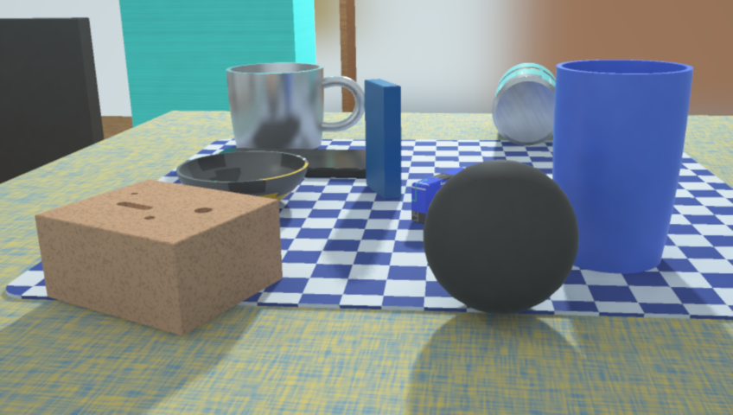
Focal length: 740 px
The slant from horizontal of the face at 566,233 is 76 deg.
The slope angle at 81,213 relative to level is 0 deg.
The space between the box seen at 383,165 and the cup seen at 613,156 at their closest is 132 millimeters.
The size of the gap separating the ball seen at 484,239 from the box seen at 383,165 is 158 millimeters.
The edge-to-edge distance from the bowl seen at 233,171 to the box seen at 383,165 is 50 millimeters.
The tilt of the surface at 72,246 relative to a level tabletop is 90 deg.
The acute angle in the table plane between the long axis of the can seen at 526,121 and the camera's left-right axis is 78 deg.
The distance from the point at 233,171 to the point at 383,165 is 120 millimeters.
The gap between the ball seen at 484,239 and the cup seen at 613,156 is 33 millimeters.
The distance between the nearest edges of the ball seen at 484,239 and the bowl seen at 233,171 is 157 millimeters.
